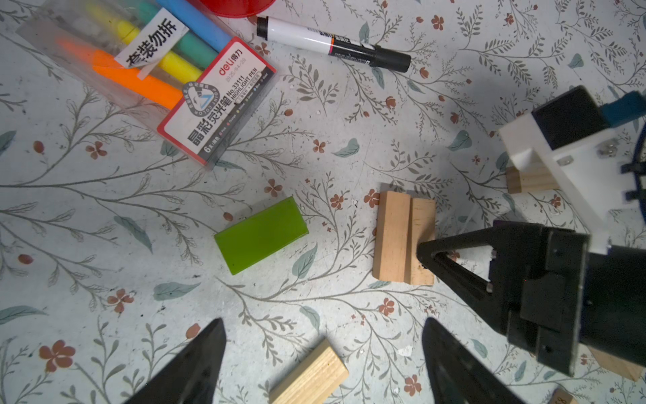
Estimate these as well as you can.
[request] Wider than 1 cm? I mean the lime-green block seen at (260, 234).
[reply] Yes.
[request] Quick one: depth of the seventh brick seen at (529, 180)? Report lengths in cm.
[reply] I'd estimate 25.0 cm.
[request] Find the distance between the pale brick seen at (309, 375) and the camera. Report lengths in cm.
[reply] Somewhere near 17.9 cm.
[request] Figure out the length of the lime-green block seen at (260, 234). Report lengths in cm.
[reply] 6.0 cm.
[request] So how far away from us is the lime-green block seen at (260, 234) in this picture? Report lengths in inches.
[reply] The lime-green block seen at (260, 234) sits about 6.4 in away.
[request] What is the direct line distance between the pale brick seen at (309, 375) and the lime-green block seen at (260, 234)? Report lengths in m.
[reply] Straight line: 0.113 m.
